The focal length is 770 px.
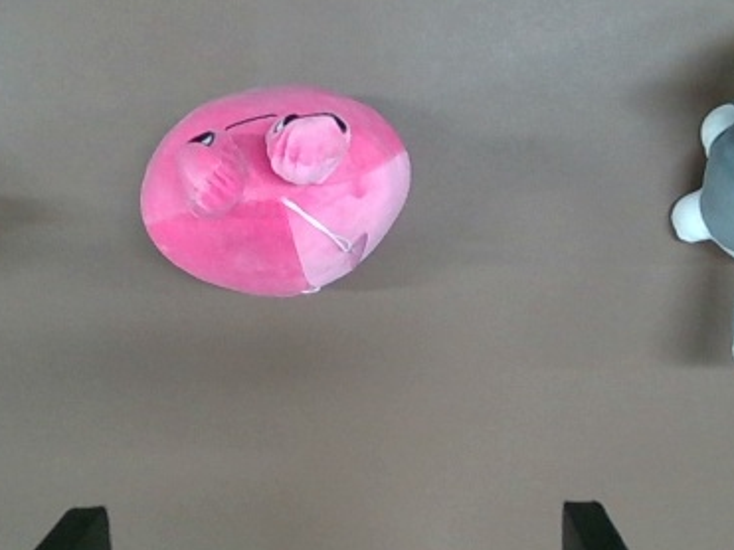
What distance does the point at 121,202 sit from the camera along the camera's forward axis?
0.633 metres

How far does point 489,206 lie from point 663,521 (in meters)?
0.319

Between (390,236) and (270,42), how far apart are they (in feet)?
0.600

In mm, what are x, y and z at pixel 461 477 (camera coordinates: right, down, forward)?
(83, 175, 671)

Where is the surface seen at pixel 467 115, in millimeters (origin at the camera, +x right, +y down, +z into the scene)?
(81, -128, 607)

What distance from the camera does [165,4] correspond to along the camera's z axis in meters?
0.599

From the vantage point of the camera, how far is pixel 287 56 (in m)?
0.603

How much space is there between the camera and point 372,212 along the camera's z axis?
51.6 cm

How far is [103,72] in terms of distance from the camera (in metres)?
0.612

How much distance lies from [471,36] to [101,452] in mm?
471

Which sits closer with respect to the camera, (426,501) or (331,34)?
(331,34)

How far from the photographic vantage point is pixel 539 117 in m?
0.605

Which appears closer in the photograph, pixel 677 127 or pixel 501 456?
pixel 677 127

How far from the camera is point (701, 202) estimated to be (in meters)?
0.584

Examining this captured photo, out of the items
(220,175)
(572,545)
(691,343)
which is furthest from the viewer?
(691,343)

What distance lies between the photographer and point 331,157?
44.0 centimetres

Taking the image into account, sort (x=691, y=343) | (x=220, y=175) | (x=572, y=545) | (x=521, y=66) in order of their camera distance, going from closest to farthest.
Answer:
(x=572, y=545) → (x=220, y=175) → (x=521, y=66) → (x=691, y=343)

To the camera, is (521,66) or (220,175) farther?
(521,66)

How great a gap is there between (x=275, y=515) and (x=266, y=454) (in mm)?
58

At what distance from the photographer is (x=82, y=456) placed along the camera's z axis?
0.680 metres

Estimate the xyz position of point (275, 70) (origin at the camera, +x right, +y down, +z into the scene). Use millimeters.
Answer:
(-72, -164, 606)

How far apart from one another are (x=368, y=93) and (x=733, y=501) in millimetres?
471

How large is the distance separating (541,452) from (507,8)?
371mm
